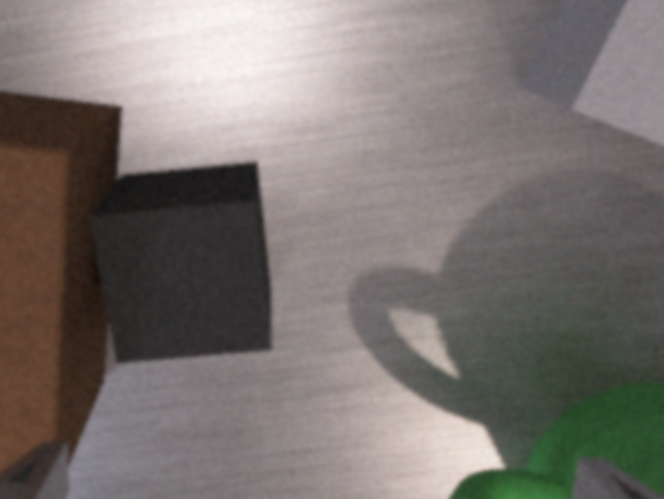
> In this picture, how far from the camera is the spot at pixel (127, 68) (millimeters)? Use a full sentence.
The z-distance from the camera to the spot at pixel (127, 68) is 177 mm.
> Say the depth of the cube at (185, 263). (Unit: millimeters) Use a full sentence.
The cube at (185, 263) lies at roughly 158 mm from the camera.
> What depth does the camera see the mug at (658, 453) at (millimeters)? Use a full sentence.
The mug at (658, 453) lies at roughly 194 mm from the camera.
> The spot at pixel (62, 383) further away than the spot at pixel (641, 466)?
No
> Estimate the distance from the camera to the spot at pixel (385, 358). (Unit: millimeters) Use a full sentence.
The z-distance from the camera to the spot at pixel (385, 358) is 212 mm.
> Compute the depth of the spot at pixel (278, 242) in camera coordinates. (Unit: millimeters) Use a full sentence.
The z-distance from the camera to the spot at pixel (278, 242) is 197 mm.
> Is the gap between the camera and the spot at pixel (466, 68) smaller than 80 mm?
No
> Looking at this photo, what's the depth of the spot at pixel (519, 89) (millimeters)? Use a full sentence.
Along the camera's viewing axis, the spot at pixel (519, 89) is 188 mm out.
